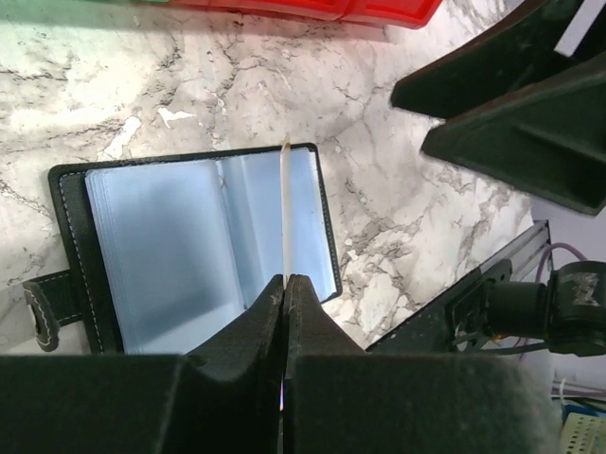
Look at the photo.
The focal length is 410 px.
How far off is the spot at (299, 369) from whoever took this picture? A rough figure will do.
3 cm
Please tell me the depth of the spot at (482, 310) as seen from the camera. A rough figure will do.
45 cm
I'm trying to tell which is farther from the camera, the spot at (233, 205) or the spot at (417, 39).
the spot at (417, 39)
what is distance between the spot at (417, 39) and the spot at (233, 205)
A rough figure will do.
29 cm
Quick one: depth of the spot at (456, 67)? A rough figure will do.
21 cm
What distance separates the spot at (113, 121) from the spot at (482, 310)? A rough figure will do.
42 cm
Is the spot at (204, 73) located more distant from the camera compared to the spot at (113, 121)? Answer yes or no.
yes
